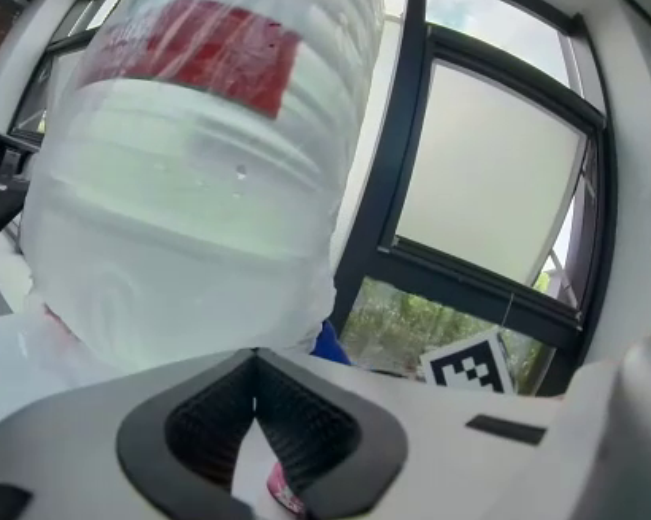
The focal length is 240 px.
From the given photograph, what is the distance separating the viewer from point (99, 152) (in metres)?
0.073

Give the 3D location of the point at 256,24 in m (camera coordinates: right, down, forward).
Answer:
(-0.027, -0.120, 0.085)

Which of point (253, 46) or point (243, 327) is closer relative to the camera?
point (253, 46)

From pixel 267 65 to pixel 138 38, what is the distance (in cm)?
7.4

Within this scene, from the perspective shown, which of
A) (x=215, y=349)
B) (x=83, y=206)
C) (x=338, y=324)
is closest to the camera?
(x=83, y=206)

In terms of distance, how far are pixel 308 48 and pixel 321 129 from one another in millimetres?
48

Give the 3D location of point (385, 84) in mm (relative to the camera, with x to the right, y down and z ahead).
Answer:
(239, -593, 729)

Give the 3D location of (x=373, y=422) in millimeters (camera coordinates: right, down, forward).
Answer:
(16, 47, 65)

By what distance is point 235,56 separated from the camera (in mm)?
85

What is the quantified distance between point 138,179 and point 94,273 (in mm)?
56

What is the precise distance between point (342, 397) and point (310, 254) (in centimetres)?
9.3

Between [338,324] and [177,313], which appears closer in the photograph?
[177,313]

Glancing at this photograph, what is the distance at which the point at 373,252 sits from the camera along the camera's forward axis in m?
0.668

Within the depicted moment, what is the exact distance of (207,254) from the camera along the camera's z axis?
0.105 m

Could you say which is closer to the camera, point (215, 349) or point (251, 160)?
point (251, 160)

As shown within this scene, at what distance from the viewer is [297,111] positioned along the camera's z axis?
11.3 cm

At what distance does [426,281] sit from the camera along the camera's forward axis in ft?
2.279

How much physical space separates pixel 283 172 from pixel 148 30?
0.359 feet

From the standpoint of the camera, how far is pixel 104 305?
0.091m

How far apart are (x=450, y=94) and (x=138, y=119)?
3.331ft

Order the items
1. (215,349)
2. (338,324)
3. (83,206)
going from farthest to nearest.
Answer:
(338,324), (215,349), (83,206)

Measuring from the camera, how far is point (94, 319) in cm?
9.4

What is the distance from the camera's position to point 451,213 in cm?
74.8
